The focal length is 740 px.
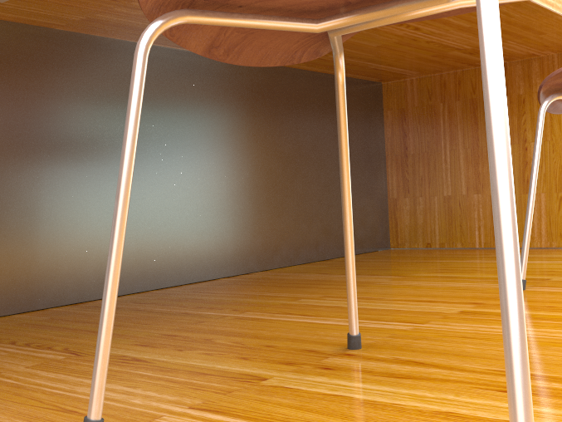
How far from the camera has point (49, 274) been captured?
144cm

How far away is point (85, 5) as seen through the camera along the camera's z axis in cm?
132

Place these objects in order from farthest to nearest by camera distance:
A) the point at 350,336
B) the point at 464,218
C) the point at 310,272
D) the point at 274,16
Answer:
1. the point at 464,218
2. the point at 310,272
3. the point at 350,336
4. the point at 274,16

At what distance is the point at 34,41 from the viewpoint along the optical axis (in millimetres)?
1429

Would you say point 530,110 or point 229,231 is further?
point 530,110

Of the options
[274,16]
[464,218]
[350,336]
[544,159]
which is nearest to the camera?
[274,16]

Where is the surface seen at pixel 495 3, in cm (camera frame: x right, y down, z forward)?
(12, -12, 42)

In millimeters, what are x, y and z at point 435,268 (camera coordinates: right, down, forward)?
(373, 140, 1805)

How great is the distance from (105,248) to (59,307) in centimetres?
17

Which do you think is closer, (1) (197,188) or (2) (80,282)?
(2) (80,282)

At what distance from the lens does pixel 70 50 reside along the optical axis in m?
1.50

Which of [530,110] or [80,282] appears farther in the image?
[530,110]

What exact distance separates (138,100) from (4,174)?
861mm

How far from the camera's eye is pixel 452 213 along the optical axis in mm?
2367

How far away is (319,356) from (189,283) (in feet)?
3.01

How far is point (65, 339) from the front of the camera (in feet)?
3.54

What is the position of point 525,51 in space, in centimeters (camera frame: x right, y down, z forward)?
(67, -44, 209)

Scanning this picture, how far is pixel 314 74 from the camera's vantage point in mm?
2184

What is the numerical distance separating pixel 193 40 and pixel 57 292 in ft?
2.98

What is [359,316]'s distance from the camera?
3.78 feet

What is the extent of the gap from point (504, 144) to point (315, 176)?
69.6 inches

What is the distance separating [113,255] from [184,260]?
3.75ft

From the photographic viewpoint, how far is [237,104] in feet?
6.26
